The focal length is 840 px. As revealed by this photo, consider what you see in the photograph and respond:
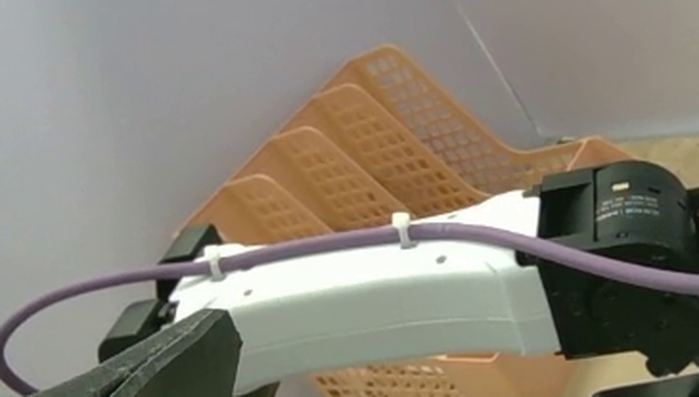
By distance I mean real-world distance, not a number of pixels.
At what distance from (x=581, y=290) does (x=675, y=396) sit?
34.7 centimetres

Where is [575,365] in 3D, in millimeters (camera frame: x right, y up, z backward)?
(211, -156, -750)

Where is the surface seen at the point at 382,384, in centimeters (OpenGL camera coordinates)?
(3.5, -19.3, -85.9)

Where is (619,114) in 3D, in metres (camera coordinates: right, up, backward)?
(0.351, 0.110, -1.049)

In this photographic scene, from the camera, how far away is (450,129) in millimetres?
999

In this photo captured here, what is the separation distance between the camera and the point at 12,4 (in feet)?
2.814

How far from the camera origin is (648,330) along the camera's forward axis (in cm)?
32.0

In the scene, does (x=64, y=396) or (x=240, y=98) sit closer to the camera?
(x=64, y=396)

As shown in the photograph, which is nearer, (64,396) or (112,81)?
(64,396)

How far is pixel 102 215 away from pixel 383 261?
1.950 feet

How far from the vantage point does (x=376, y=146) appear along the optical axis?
3.221ft

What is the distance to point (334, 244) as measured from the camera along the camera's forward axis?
1.274ft

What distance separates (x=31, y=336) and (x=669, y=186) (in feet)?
2.302

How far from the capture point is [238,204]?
0.910 metres

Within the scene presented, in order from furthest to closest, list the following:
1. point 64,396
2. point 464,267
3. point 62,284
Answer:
point 62,284 → point 464,267 → point 64,396

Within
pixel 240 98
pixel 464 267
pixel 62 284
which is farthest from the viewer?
pixel 240 98

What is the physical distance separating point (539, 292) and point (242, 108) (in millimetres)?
689

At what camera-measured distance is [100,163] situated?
89.9cm

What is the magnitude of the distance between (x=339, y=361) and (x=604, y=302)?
0.413ft

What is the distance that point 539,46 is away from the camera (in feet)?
3.533

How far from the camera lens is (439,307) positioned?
35.1cm

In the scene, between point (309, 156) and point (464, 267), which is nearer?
point (464, 267)

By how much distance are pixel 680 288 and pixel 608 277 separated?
2.8cm
